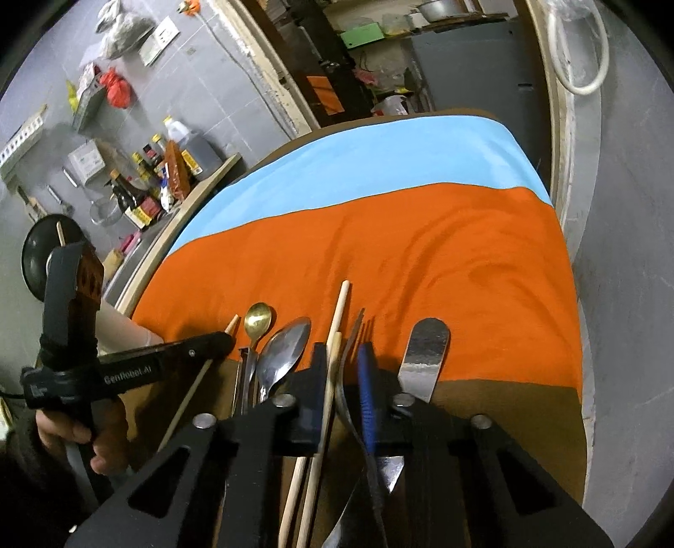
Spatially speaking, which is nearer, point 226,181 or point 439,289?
point 439,289

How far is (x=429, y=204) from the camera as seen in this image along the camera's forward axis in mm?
182

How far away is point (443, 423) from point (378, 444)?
0.02 metres

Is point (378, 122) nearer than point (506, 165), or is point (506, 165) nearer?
point (506, 165)

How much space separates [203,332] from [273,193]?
0.18 m

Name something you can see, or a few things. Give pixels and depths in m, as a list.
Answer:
- fork (341, 381): 0.129 m
- butter knife (426, 350): 0.125 m

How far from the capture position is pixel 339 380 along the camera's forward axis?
0.13 metres

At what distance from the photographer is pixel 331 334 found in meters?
0.15

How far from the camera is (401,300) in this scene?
151mm

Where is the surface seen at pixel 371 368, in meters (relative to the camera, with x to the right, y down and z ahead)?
(0.013, 0.034, 0.100)

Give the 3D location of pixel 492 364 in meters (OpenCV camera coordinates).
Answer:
(0.076, 0.040, 0.108)

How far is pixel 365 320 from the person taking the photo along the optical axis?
0.15 metres

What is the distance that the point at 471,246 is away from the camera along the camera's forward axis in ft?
0.49

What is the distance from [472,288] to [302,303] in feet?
0.37

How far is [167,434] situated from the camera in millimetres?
158

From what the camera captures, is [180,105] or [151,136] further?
[151,136]

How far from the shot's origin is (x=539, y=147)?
2.384ft

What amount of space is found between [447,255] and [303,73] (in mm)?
749
